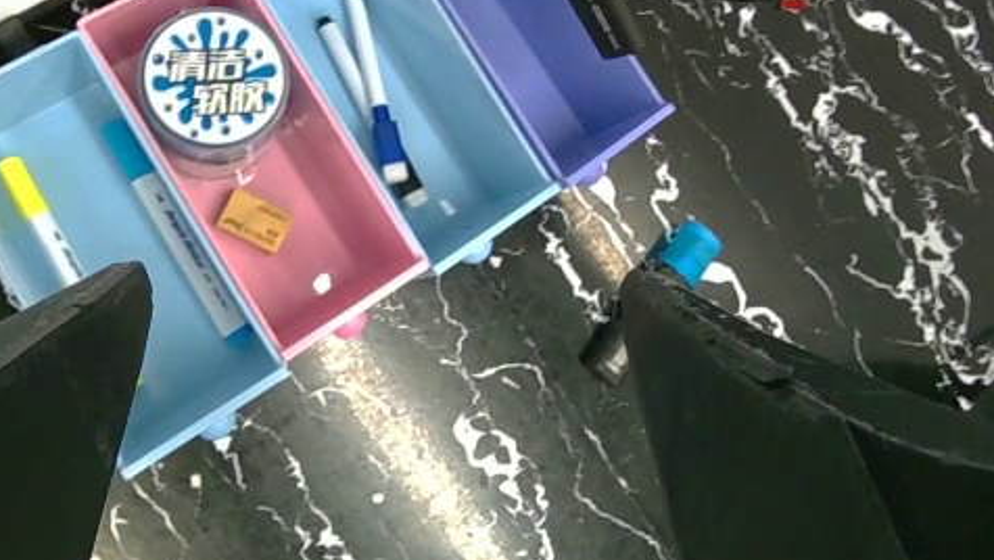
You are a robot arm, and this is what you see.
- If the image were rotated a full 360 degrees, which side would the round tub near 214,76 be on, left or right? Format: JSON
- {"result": "left"}
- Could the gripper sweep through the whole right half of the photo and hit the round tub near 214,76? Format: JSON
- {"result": "no"}
